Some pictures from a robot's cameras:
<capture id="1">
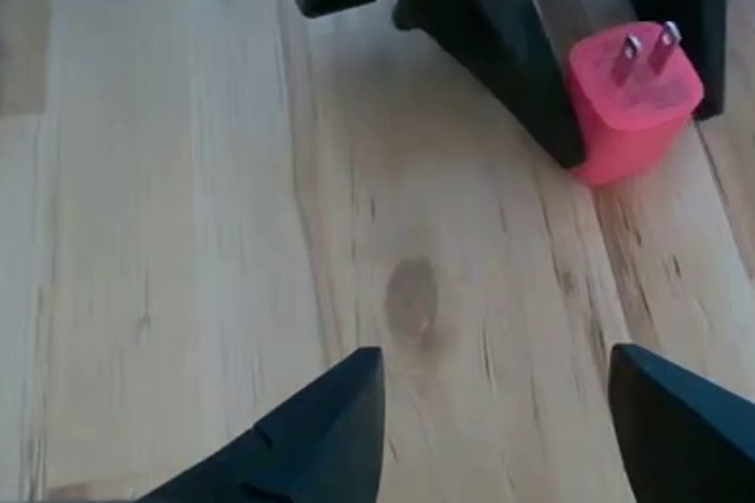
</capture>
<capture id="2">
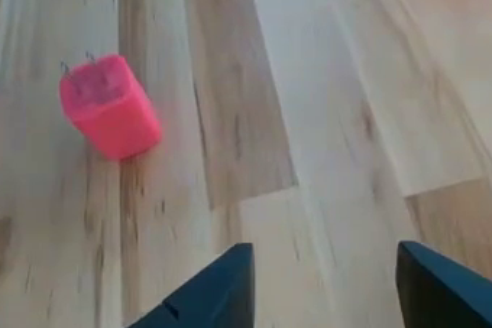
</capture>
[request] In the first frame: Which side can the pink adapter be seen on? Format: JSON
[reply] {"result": "right"}
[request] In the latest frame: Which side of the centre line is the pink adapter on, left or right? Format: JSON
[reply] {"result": "left"}
